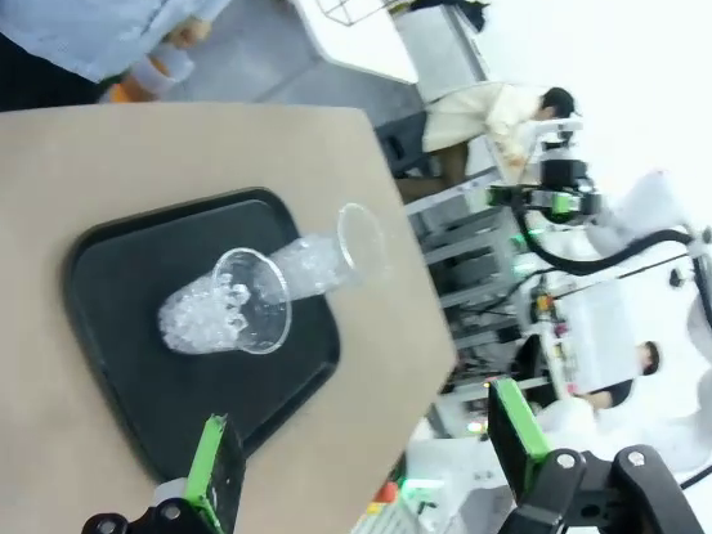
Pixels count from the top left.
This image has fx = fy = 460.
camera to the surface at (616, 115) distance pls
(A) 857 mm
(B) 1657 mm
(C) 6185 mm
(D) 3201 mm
D
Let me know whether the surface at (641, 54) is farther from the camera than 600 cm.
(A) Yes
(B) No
B
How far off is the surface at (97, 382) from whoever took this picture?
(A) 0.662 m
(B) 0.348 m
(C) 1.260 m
B
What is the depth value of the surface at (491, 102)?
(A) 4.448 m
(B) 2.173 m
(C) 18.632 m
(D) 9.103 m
B
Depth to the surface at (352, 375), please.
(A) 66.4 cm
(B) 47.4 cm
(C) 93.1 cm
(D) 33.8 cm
A
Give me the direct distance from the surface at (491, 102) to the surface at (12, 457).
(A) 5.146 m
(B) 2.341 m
B
